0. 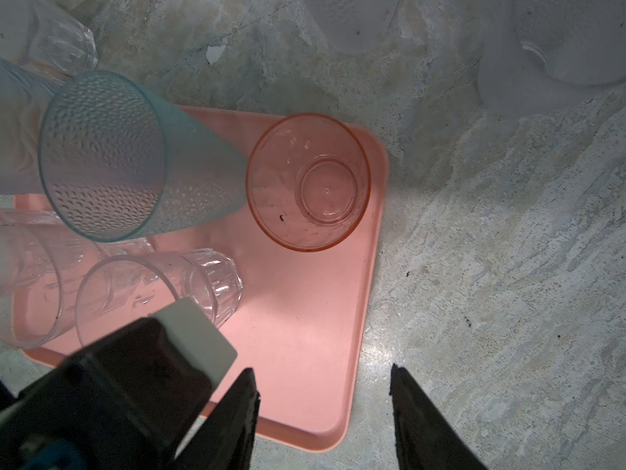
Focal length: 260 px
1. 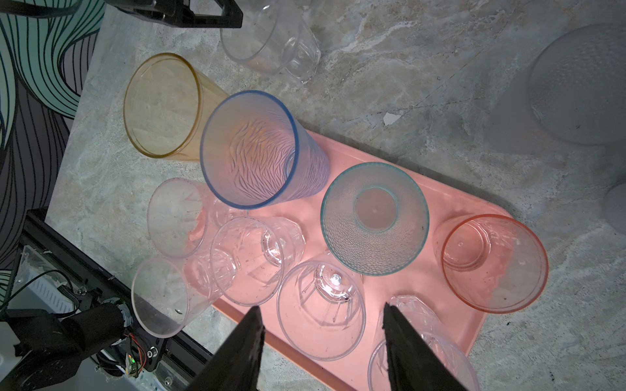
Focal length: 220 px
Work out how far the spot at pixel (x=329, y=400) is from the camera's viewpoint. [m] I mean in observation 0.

approximately 0.243 meters

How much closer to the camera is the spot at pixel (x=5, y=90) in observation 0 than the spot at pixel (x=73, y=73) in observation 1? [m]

0.301 meters

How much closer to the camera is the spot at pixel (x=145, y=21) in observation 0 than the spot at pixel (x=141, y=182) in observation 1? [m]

0.127 meters

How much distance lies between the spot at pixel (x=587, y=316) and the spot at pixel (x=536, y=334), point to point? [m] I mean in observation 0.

approximately 0.038 meters

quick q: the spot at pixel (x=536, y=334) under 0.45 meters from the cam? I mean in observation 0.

yes

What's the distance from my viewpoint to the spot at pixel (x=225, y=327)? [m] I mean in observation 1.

approximately 0.335 meters

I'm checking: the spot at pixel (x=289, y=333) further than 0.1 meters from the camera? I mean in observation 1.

yes

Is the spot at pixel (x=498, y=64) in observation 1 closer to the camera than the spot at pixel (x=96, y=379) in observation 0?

no

